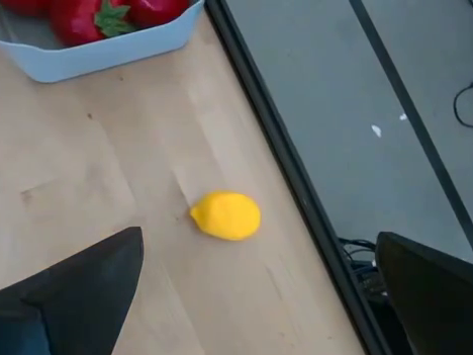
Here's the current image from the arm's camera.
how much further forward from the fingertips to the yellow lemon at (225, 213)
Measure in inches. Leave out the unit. 7.1
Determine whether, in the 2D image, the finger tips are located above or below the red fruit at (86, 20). below
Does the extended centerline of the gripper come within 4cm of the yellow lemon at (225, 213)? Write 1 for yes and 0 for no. 0
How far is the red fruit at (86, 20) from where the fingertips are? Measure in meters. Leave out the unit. 0.281
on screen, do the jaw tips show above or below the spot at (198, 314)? above
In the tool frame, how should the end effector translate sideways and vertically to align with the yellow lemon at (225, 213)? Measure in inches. 0.6 to the left, then 3.1 down
